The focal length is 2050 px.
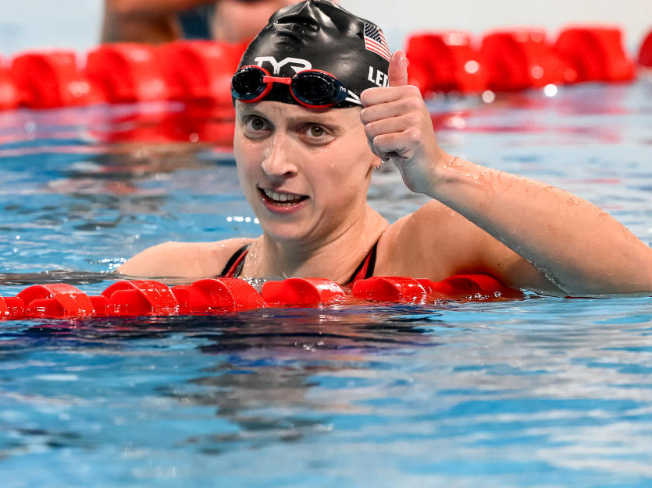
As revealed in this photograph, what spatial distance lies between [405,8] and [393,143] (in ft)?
90.2

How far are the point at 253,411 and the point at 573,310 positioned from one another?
1.85 meters

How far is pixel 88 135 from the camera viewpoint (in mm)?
17059

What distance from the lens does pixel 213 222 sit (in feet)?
34.8

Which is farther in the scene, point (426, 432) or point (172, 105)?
point (172, 105)

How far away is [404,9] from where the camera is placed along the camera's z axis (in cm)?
3219

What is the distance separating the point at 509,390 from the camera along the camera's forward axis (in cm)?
456

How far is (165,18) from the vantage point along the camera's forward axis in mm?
22513

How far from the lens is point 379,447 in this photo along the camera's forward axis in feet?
13.1

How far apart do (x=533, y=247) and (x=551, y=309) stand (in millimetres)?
688

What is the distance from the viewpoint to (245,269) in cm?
720

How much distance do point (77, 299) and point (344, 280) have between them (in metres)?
1.01

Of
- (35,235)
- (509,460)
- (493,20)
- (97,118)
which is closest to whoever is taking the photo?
(509,460)

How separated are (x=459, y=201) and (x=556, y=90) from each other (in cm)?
1831

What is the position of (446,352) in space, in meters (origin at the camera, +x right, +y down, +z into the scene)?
(0.30, 0.27, 5.16)

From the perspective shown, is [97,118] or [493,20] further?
[493,20]

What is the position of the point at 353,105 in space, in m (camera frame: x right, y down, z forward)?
(0.08, -0.42, 6.18)

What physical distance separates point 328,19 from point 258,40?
0.83ft

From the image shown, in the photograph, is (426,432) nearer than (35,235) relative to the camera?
Yes

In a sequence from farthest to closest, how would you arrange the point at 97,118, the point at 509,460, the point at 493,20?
the point at 493,20, the point at 97,118, the point at 509,460

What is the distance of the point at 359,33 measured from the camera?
21.3 feet

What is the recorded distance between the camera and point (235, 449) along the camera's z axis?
3.99 meters

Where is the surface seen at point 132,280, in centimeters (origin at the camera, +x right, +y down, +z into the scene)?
(-70, 13, 744)
